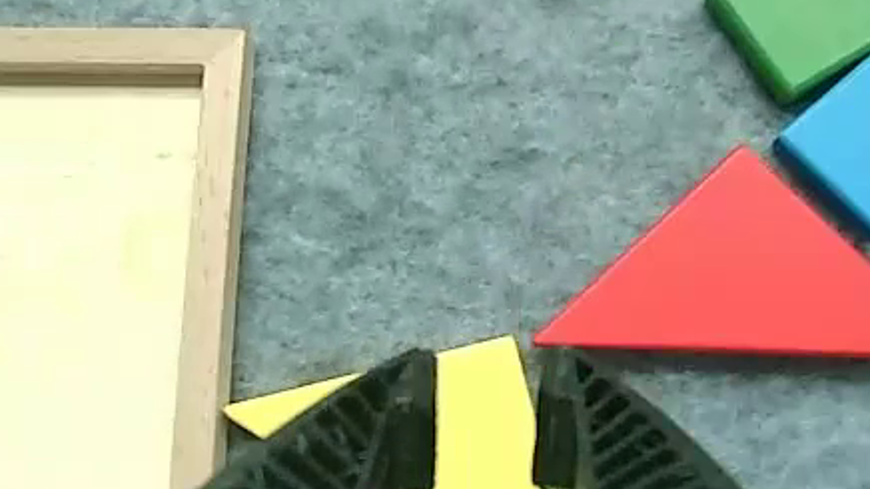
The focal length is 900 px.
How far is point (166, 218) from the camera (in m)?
0.22
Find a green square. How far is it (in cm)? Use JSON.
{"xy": [805, 10], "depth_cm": 21.7}
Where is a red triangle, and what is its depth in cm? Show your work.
Position in the image: (739, 270)
Opposite edges: (749, 351), (756, 155)
Apparent span = sqrt((756 - 749)^2 + (351 - 155)^2) = 196 px
Physical span: about 4.5 cm
Distance = focal length * physical span / apparent span = 900 * 4.5 / 196 = 20.7 cm
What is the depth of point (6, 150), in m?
0.22
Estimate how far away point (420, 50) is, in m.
0.23
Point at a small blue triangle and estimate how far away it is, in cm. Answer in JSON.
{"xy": [837, 144], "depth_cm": 20.8}
